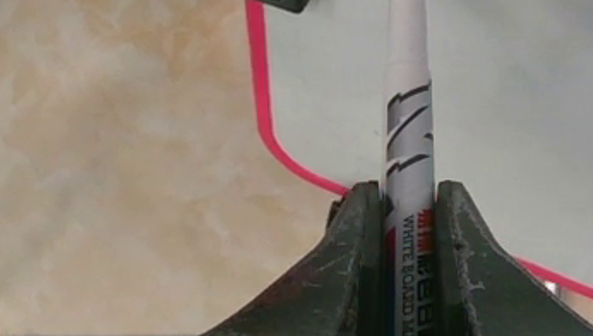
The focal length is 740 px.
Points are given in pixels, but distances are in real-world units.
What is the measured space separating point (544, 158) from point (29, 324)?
0.844 feet

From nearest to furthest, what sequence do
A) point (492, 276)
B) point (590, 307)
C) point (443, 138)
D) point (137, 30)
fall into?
1. point (492, 276)
2. point (443, 138)
3. point (590, 307)
4. point (137, 30)

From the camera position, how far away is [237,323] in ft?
0.272

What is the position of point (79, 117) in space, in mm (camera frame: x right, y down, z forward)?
(-95, -24, 353)

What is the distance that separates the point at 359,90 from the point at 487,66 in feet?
0.165

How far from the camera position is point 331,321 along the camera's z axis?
8.1cm

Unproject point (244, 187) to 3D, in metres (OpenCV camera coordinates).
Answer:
(-0.021, 0.008, 0.332)

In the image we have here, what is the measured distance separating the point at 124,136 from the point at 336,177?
10.9 cm

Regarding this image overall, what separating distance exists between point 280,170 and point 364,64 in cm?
10.8

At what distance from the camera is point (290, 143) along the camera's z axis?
28.4cm

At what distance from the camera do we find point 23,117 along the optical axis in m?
0.362

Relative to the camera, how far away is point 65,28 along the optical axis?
13.80 inches

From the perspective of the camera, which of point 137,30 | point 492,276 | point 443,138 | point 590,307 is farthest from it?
point 137,30

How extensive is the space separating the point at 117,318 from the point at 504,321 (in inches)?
11.84

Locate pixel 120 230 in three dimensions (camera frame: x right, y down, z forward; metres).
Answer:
(-0.076, 0.027, 0.353)

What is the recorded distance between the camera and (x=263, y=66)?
0.826 feet

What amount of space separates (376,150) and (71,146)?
15.8 cm

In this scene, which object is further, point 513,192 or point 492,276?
point 513,192

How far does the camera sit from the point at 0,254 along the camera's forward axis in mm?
373

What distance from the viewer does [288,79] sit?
25.1cm

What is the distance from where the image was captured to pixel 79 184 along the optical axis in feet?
1.170

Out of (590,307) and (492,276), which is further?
(590,307)
